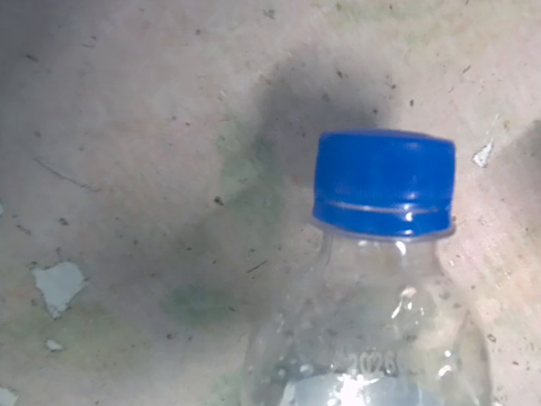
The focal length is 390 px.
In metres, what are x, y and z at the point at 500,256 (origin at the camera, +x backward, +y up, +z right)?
(-0.107, -0.016, 0.071)

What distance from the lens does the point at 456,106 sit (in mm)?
100

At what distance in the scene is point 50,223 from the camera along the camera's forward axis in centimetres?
12.5

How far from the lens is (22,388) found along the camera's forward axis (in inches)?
5.46

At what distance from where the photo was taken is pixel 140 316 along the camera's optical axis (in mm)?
128

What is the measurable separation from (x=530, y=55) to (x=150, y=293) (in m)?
0.126

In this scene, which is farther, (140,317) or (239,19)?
(140,317)

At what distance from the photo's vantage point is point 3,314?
133mm

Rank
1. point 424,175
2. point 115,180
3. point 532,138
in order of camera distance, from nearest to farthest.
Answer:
1. point 424,175
2. point 532,138
3. point 115,180

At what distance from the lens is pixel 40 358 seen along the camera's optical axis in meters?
0.135

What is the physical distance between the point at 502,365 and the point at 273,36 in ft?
0.389

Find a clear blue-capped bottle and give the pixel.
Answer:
[367,354]

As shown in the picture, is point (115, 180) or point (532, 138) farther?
point (115, 180)

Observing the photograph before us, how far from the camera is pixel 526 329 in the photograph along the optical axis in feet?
0.362

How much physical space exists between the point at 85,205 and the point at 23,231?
19 millimetres

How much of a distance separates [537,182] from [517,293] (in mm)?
34

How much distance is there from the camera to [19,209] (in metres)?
0.125

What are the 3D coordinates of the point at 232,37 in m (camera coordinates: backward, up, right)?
(-0.107, 0.039, -0.008)
